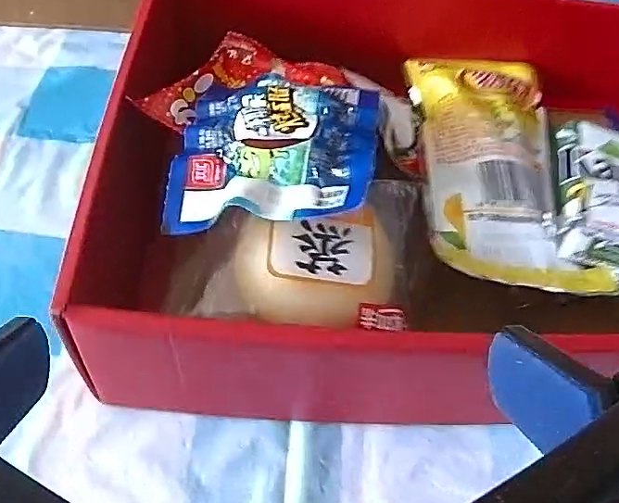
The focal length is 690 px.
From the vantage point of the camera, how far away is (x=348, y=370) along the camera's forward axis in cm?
20.9

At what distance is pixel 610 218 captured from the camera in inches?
9.12

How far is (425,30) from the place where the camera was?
31.9cm

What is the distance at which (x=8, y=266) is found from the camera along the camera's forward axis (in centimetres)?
27.7

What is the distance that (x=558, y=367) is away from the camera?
0.371 feet

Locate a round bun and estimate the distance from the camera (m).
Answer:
(317, 270), 0.227 m

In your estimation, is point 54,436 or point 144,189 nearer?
point 54,436

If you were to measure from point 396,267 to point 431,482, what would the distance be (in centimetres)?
8.1

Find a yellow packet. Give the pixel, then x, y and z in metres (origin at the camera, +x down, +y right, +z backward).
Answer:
[488,177], at (-0.028, 0.070, -0.262)

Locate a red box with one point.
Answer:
(275, 371)

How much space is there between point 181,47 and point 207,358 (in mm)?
176

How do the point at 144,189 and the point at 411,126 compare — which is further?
the point at 411,126

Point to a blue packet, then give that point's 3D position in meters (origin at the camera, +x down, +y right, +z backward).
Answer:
(271, 154), at (-0.032, -0.013, -0.226)

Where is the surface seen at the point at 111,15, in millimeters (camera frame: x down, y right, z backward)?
(-131, -111, -361)

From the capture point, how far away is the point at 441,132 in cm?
28.5

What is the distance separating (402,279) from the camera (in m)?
0.236

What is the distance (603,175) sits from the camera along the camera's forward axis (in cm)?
24.1

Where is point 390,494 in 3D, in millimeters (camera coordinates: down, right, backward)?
(88, 30, -239)

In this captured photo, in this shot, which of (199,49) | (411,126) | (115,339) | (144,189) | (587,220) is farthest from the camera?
(199,49)

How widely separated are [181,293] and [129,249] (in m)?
0.028

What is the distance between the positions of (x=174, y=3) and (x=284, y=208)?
148 millimetres
